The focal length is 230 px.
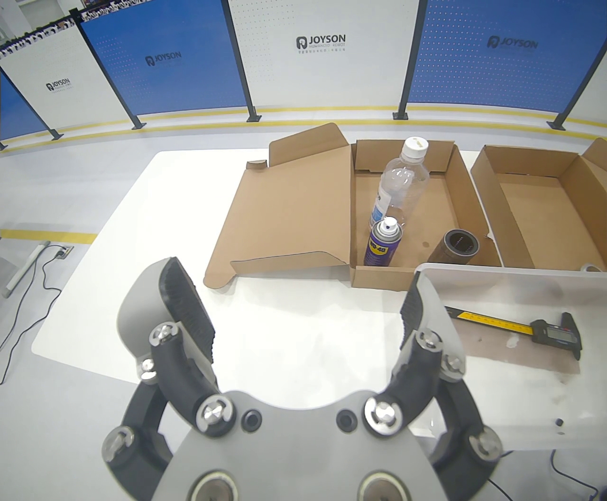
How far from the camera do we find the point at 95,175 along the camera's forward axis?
216.1 cm

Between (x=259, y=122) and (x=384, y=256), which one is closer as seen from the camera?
(x=384, y=256)

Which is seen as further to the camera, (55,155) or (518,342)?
(55,155)

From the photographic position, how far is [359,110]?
2.163 meters

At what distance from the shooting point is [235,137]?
85.46 inches

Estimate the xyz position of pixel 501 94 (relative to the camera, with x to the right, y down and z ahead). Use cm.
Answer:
(177.3, -144.4, 180.0)

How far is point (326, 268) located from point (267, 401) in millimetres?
227

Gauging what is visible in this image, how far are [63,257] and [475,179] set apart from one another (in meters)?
2.477

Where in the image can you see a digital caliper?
(517, 327)

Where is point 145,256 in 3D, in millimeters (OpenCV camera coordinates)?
(-325, -7, 474)

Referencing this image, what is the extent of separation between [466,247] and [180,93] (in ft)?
9.714

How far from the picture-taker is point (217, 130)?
7.508 feet

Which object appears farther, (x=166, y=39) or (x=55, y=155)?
(x=55, y=155)

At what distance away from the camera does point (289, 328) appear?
14.33 inches

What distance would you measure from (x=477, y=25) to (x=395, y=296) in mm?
2395

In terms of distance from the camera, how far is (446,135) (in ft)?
6.125

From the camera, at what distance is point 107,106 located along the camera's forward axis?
248.0 centimetres

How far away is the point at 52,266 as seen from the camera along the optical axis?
1.602 meters
